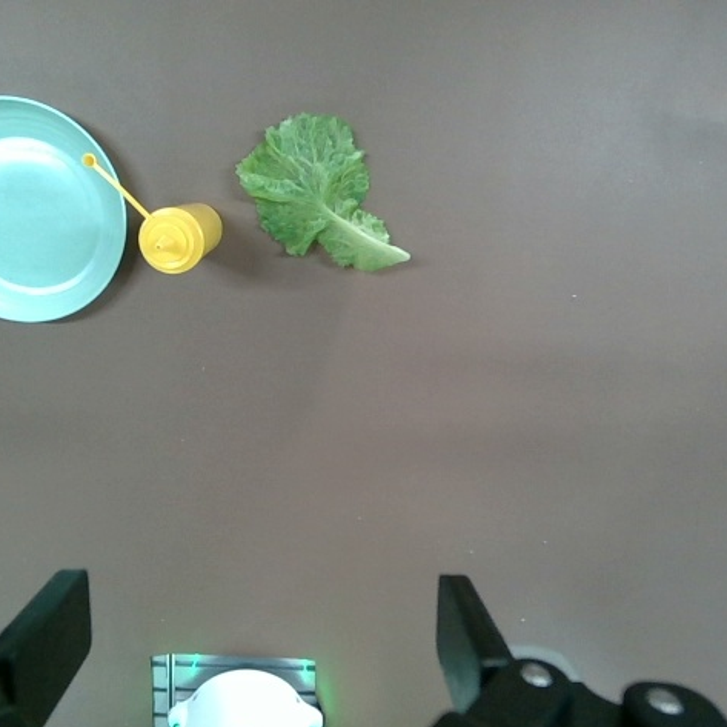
side shift to align with the green lettuce leaf (mm; use signs: + is right):
13
gripper advance to level with the green lettuce leaf (mm):
400
